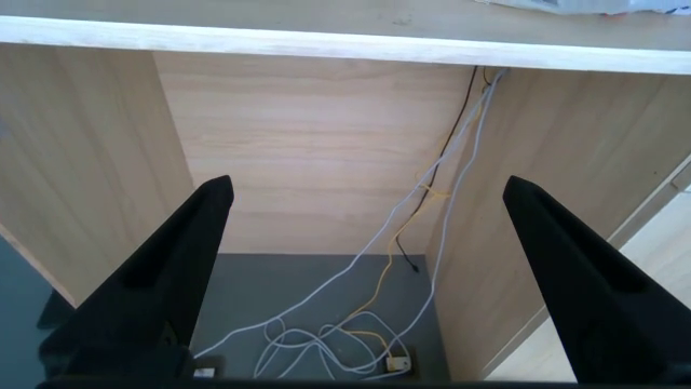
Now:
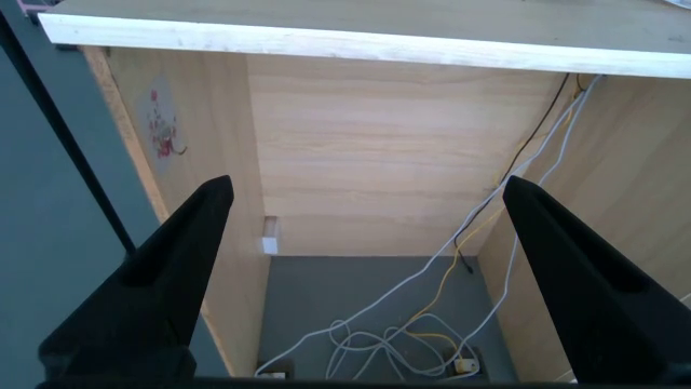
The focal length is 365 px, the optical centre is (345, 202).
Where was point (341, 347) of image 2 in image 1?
[274, 344]
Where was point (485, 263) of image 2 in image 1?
[429, 261]
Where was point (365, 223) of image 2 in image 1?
[303, 220]
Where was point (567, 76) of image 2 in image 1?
[475, 70]
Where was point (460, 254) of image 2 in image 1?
[403, 253]
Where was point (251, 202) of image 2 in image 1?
[170, 197]
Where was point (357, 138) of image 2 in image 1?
[278, 135]
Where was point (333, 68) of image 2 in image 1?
[239, 65]
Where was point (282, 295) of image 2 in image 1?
[222, 291]
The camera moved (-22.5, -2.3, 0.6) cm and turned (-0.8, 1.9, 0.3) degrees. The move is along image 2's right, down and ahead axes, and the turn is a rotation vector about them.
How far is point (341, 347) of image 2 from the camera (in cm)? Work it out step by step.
In image 1: (274, 344)
Lens distortion: small
With the camera's turn undone = (274, 344) rotated by (0.8, -1.9, -0.3) degrees = (263, 340)
Disparity in x = 263 − 341 = -78 px
Pixels from centre = 263 − 345 = -82 px
Depth = (focal length × move right − pixels from centre × move ahead) / disparity = (365 × (-22.5) − (-82) × 0.6) / (-78) = (-8212.5 − (-49.2)) / (-78) = -8163.3 / (-78) = 104.7 cm
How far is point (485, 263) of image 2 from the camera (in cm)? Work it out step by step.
In image 1: (429, 261)
Lens distortion: small
With the camera's turn undone = (429, 261) rotated by (0.8, -1.9, -0.3) degrees = (416, 255)
Disparity in x = 416 − 485 = -69 px
Pixels from centre = 416 − 345 = 71 px
Depth = (focal length × move right − pixels from centre × move ahead) / disparity = (365 × (-22.5) − 71 × 0.6) / (-69) = (-8212.5 − 42.6) / (-69) = -8255.1 / (-69) = 119.6 cm
